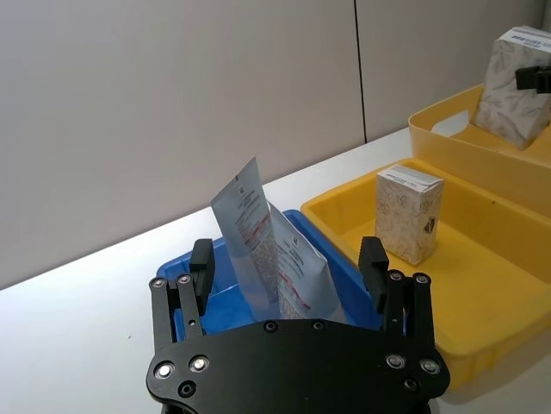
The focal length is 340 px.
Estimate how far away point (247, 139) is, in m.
0.56
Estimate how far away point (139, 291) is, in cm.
43.7
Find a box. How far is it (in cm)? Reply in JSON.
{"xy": [408, 193], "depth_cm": 33.6}
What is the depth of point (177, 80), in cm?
46.6
